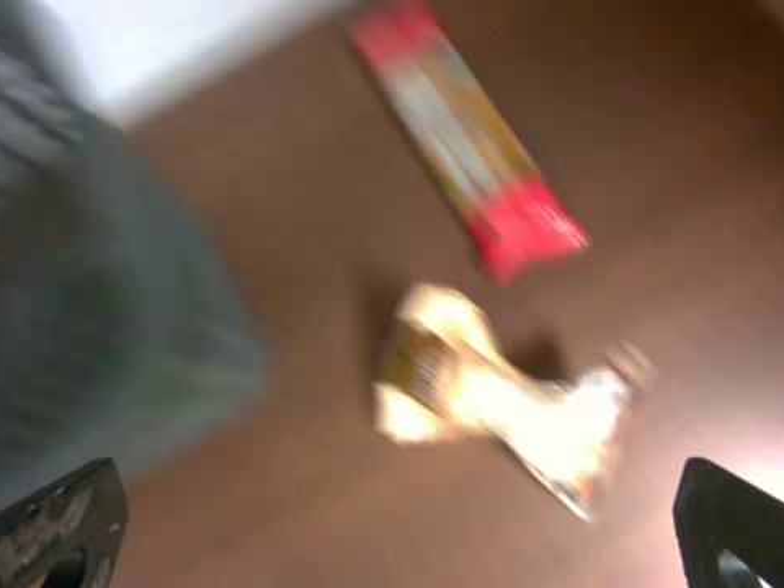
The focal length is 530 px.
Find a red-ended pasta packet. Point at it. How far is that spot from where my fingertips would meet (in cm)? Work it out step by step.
Where the fingertips would meet: at (404, 487), depth ≈ 9.5 cm
Red-ended pasta packet: at (525, 231), depth ≈ 48.8 cm
Forward = object depth − fingertip depth = 48.8 − 9.5 = 39.3 cm
Right of the fingertips ≈ 11.0 cm
Down from the fingertips ≈ -9.1 cm
Distance = √(forward² + right² + down²) = √(39.3² + 11.0² + (-9.1)²) = 41.8 cm
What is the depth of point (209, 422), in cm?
48.6
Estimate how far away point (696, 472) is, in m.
0.090
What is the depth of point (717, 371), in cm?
47.2
